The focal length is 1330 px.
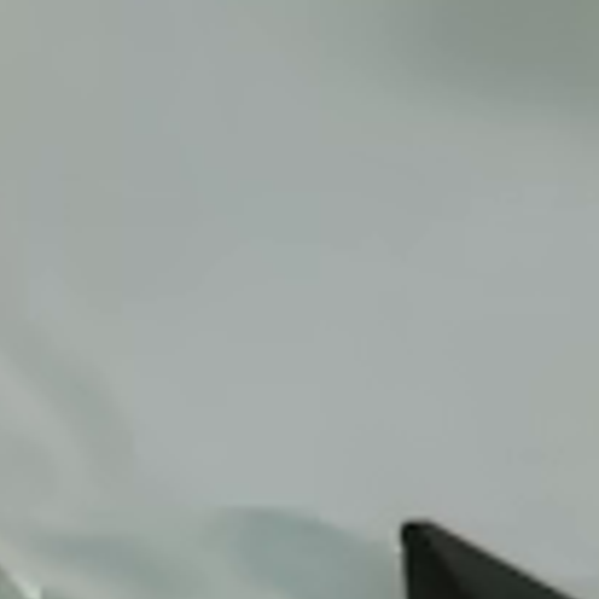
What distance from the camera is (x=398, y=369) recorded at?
249mm

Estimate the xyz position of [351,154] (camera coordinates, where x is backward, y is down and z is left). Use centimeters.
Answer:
(-23.6, -2.5, -0.9)

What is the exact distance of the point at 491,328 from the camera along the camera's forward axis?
0.770 feet

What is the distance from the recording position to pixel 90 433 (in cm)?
30.7

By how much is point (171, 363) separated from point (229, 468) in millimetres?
26

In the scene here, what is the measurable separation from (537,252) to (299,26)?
0.056 m

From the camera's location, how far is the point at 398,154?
230mm

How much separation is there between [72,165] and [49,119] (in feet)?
0.035

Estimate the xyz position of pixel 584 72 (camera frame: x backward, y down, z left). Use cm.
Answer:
(-20.7, -3.4, -4.2)

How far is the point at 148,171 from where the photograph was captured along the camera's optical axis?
26.4cm

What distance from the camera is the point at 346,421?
0.262m

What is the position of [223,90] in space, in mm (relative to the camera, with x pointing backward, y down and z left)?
(-245, -39, 14)

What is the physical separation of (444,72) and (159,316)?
8.9cm

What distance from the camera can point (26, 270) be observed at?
0.297 meters

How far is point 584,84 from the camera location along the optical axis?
20.8 cm

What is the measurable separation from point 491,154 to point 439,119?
1.0 cm

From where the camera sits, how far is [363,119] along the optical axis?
0.758 feet

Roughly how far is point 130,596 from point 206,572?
0.030 metres
